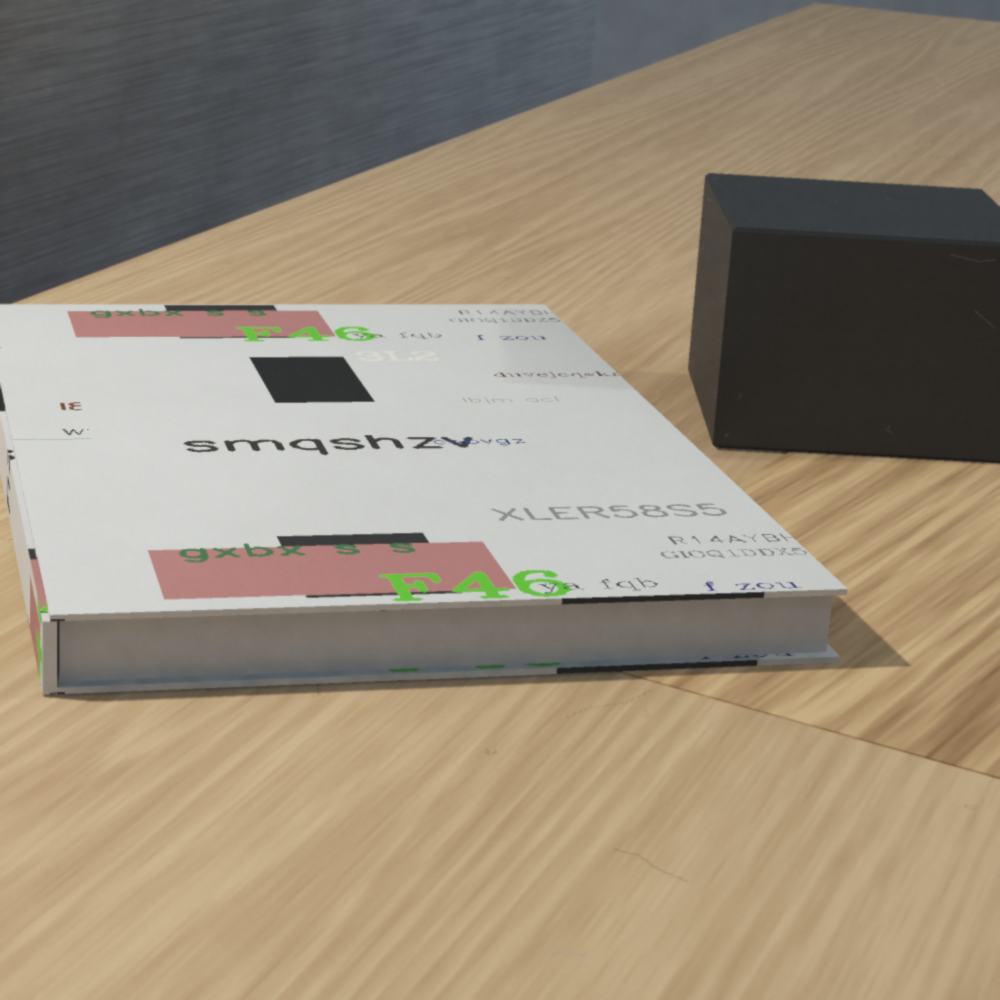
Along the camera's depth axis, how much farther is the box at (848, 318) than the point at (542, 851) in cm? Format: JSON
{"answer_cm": 16.4}
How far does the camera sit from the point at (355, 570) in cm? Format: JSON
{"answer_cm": 36.8}
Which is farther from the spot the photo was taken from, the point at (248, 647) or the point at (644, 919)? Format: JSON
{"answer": "point at (248, 647)"}
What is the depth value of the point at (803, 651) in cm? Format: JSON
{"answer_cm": 37.8}
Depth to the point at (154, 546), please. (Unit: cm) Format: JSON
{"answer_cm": 37.3}
